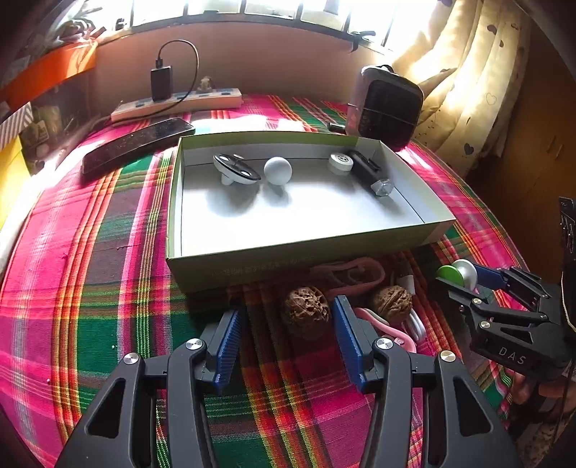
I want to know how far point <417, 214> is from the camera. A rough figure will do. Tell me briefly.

I'd say 218 mm.

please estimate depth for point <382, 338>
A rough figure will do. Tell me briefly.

Close to 78 mm.

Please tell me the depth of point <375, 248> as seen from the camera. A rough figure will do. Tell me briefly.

150 mm from the camera.

